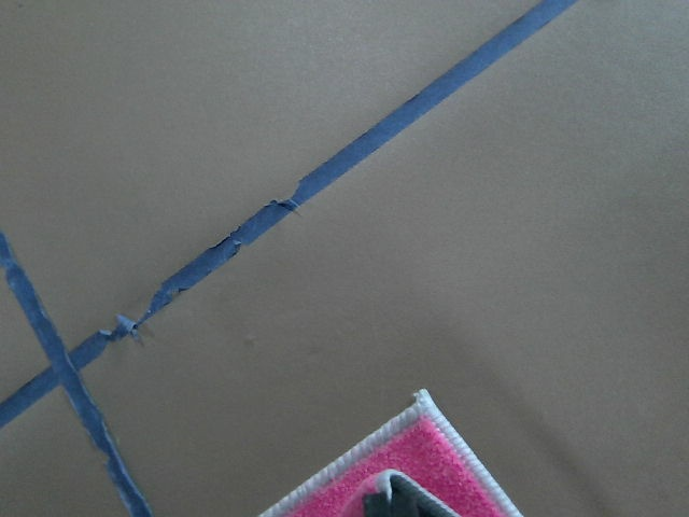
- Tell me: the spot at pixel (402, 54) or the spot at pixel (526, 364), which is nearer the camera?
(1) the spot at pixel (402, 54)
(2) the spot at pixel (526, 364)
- (2)
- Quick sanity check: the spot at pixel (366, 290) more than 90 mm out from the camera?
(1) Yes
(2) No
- (1)
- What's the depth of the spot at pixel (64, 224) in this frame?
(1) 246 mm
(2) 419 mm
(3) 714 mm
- (1)
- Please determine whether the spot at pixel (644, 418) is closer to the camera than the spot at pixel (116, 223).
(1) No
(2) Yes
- (2)
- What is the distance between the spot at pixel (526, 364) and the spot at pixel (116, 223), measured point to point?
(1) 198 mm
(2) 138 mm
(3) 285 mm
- (1)
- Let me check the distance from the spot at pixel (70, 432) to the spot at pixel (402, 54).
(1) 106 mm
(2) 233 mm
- (2)
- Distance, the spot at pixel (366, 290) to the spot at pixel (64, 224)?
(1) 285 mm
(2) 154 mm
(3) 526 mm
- (2)
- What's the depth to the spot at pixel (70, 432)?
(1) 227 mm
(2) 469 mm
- (1)
